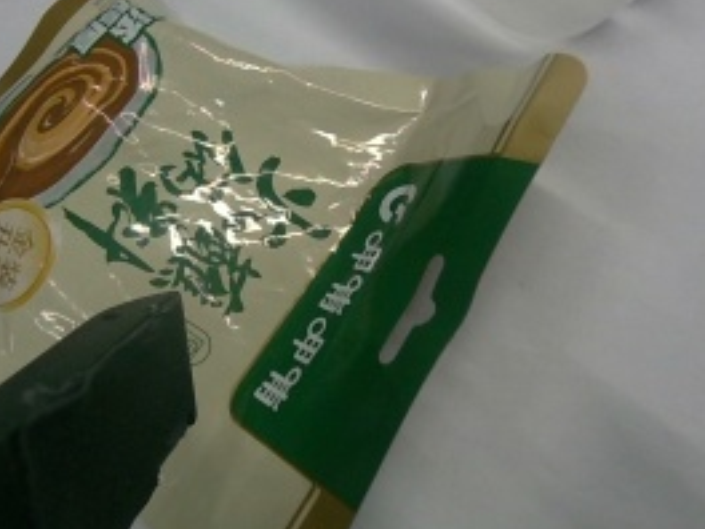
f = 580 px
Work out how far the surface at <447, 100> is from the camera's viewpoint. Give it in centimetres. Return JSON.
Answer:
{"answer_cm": 16.9}
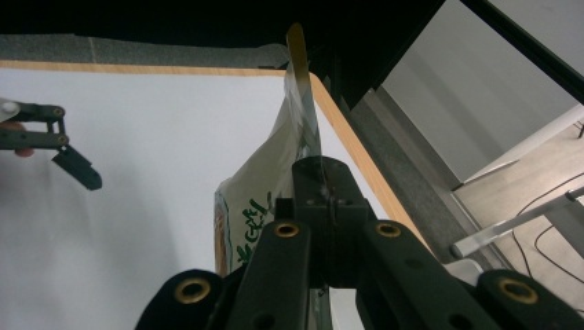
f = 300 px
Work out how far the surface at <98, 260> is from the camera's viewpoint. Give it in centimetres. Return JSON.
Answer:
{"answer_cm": 26.4}
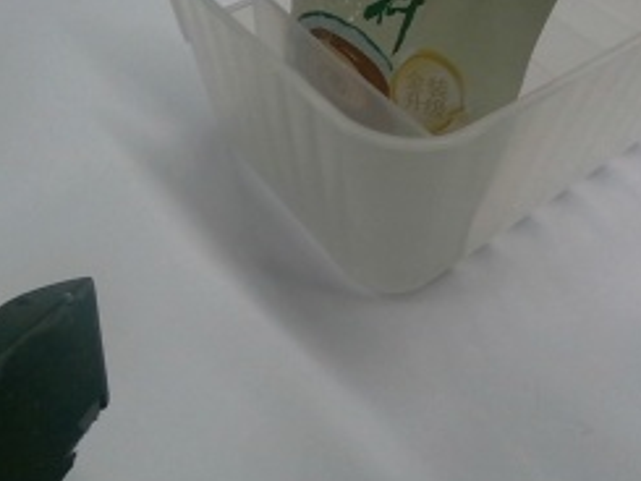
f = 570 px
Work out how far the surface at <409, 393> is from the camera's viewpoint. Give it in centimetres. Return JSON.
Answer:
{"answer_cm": 19.6}
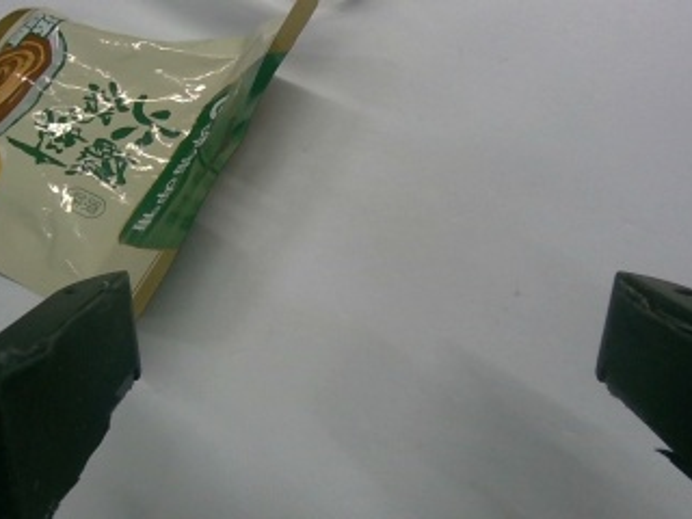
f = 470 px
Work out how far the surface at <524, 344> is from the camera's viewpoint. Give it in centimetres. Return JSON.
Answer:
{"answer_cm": 13.7}
